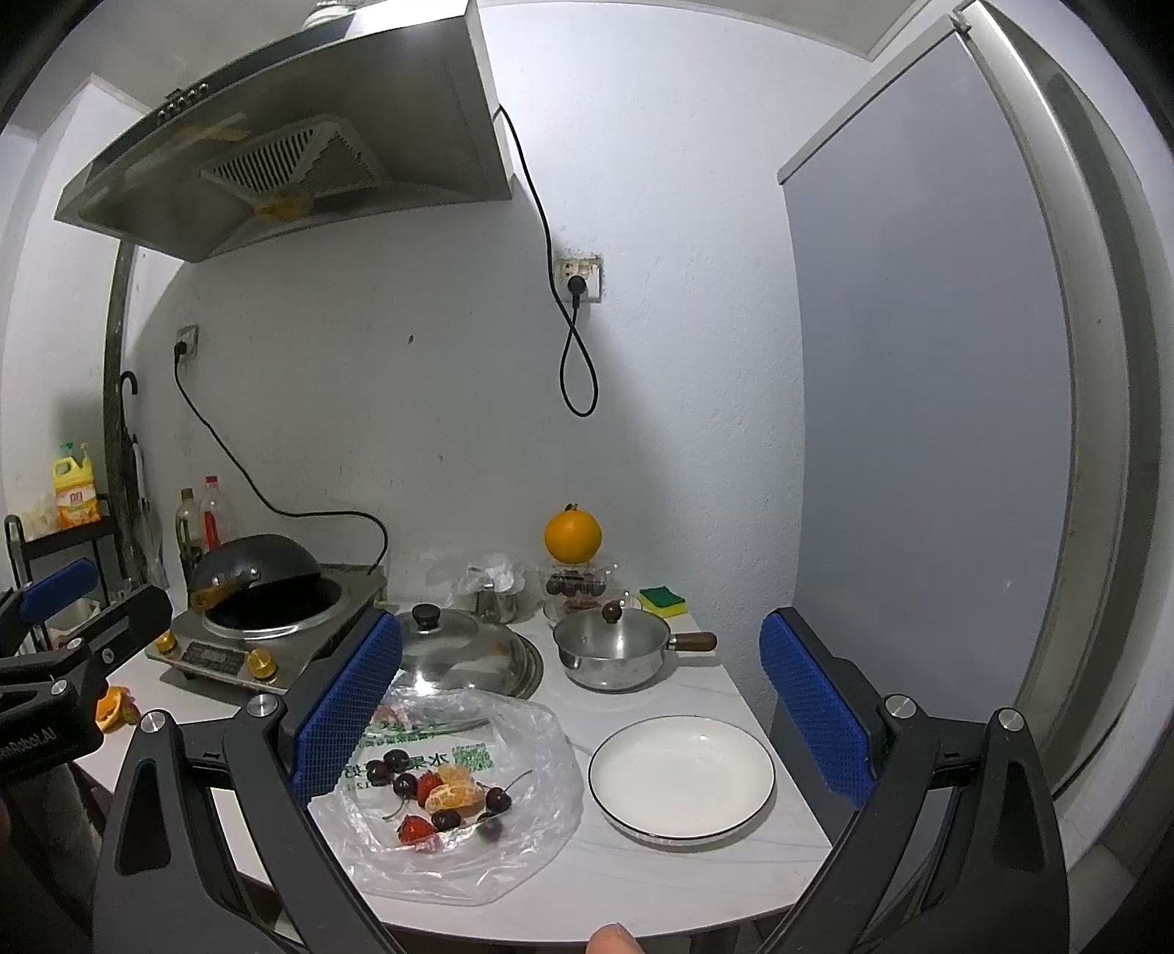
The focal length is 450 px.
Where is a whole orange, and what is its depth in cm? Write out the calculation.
Position in the image: (572, 538)
Opposite edges: (553, 556), (593, 516)
Size in the image = √((593 - 553)² + (556 - 516)²) = 57 px
Physical size ≈ 9.2 cm
Depth = focal length · physical size / size in the image = 450 · 9.2 / 57 = 72.6 cm
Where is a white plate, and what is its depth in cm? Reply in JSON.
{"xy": [670, 780], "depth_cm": 38.3}
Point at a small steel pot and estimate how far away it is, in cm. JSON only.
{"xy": [621, 660], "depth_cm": 55.1}
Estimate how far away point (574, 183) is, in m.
0.797
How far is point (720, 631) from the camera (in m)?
0.919
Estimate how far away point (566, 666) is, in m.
0.598
